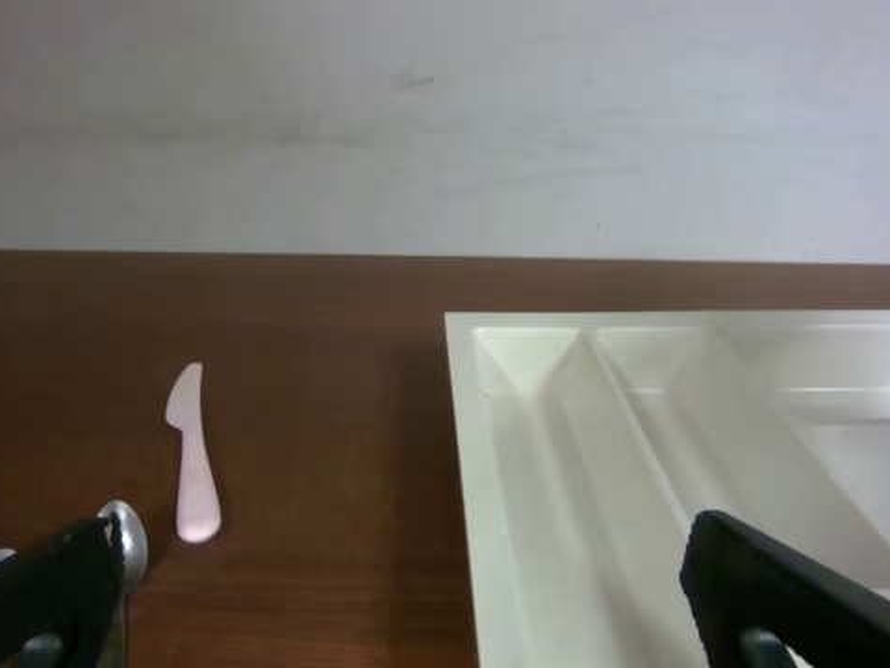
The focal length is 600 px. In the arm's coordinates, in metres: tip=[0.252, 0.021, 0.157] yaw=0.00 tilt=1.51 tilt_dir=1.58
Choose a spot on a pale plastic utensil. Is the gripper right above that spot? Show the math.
Pale plastic utensil: at (201, 518)
Going straight down, the gripper lands: below the picture
Offset right in the picture ≈ -0.106 m
Offset up in the picture ≈ 0.154 m
Picture right, in the arm's axes = (cos(yaw), sin(yaw)) = (cos(0.00), sin(0.00)) = (1.000, 0.000)
Picture up, in the arm's axes = (-sin(yaw), cos(yaw)) = (0.000, 1.000)
Move = offset right × picture right + offset up × picture up = -0.106 × (1.000, 0.000) + 0.154 × (0.000, 1.000) = (-0.106, 0.154) m
New position = tip + move = (0.252, 0.021) + (-0.106, 0.154) = (0.146, 0.175) m
Distance to move = √((-0.106)² + 0.154²) = 0.187 m
Lined up (within 0.02 m)? 0.187 ≥ 0.02, so no
